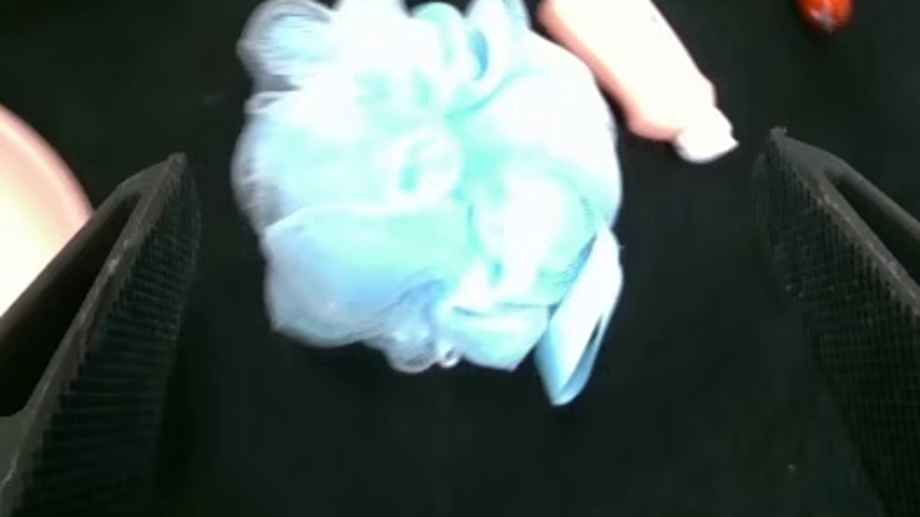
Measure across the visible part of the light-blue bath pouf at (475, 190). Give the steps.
True size: about 13.1 cm
Edge pixels: (235, 190), (621, 190)
Apparent size = 621 - 235 = 386 px
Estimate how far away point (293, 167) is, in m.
0.24
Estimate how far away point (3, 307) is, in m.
0.25
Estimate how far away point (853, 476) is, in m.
0.36
